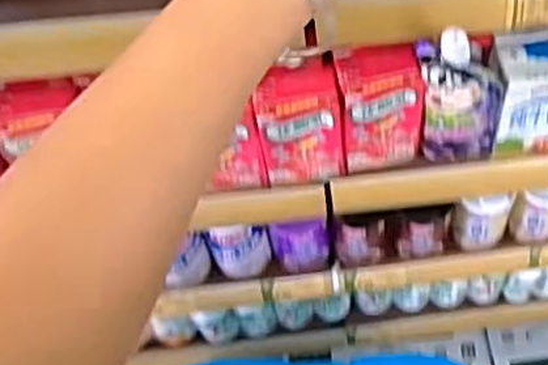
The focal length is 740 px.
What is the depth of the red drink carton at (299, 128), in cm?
62.2
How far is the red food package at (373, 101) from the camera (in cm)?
63.1
